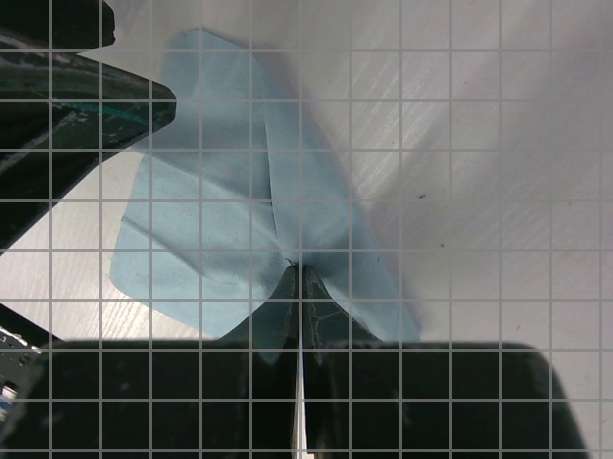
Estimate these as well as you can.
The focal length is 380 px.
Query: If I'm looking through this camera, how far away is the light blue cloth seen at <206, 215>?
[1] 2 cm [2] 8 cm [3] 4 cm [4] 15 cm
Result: [4] 15 cm
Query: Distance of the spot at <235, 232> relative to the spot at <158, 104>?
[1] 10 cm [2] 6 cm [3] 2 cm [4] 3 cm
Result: [2] 6 cm
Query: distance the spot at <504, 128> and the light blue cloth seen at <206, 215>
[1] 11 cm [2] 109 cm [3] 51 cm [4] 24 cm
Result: [1] 11 cm
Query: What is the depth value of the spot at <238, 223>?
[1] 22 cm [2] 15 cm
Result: [2] 15 cm
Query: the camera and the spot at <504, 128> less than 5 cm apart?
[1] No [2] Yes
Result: [1] No
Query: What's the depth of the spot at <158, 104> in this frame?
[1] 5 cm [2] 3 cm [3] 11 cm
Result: [3] 11 cm
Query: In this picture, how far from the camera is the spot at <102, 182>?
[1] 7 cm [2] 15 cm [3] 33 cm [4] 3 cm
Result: [2] 15 cm
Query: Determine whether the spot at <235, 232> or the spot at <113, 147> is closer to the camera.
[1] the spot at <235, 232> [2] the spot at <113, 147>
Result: [2] the spot at <113, 147>
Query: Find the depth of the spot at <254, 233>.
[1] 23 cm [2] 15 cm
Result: [2] 15 cm
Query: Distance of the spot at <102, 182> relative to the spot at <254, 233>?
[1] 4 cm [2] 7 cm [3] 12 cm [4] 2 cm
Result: [2] 7 cm
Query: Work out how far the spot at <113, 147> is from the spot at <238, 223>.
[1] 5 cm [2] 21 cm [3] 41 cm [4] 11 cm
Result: [1] 5 cm
